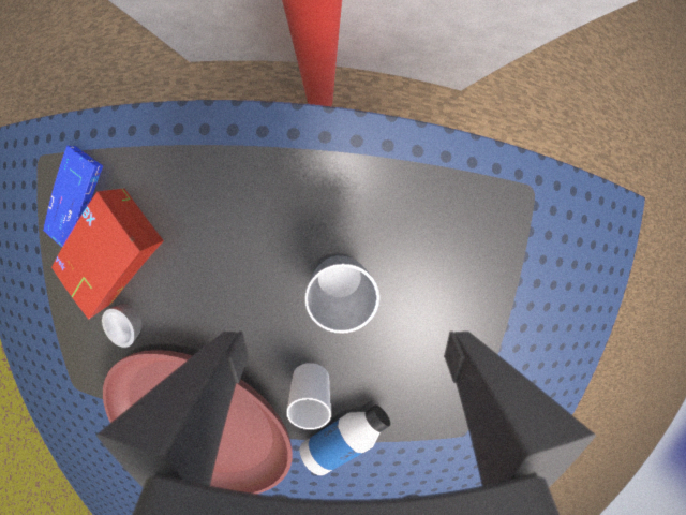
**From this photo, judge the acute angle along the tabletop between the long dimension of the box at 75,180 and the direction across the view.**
57°.

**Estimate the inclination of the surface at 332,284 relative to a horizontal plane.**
0°.

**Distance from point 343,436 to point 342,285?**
166 millimetres.

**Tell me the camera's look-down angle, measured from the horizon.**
75°.

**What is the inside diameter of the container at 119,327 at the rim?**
38 millimetres.

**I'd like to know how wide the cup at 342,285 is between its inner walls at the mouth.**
53 millimetres.

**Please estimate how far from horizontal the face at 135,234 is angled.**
89°.

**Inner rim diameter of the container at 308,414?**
39 millimetres.

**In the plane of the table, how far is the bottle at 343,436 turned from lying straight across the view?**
43°.

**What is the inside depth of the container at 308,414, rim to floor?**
55 millimetres.

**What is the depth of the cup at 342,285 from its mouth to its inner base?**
54 millimetres.

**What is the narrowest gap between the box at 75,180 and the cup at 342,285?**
252 millimetres.

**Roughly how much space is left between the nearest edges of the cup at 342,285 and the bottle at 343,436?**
124 millimetres.

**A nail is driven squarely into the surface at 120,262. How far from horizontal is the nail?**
89°.

